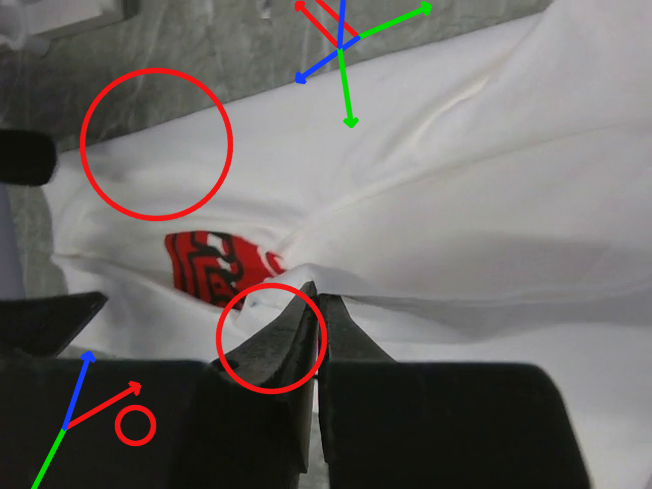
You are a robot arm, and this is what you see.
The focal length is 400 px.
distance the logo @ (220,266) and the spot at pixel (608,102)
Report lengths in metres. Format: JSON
{"result_m": 0.299}
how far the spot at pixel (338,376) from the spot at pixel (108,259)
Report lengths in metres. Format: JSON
{"result_m": 0.497}
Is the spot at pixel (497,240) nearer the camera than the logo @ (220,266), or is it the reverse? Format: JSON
{"result": "spot at pixel (497,240)"}
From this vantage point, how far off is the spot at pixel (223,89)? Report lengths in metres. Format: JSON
{"result_m": 0.320}
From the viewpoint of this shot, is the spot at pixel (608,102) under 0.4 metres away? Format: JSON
{"result": true}
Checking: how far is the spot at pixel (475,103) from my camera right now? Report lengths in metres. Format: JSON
{"result_m": 0.223}
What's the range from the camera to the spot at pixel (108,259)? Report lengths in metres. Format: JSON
{"result_m": 0.457}
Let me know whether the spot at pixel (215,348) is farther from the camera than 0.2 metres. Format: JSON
{"result": true}
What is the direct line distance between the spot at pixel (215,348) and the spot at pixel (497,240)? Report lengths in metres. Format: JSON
{"result_m": 0.272}
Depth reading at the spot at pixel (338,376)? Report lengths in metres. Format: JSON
{"result_m": 0.033}
